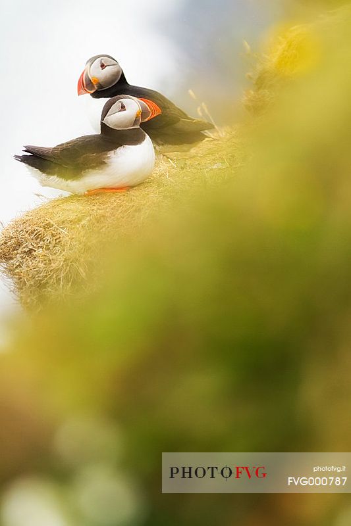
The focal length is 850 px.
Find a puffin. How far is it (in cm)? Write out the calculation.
Position in the image: (98, 154)
Endpoints: (36, 178), (147, 135)
Size in pixels = √((147 - 36)² + (178 - 135)²) = 119 px
True size ≈ 19.0 cm
Distance from the camera = focal length · true size / size in pixels = 850 · 19.0 / 119 = 135.7 cm
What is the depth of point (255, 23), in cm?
138.2
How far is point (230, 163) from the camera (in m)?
1.368
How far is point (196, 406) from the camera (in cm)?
134.3
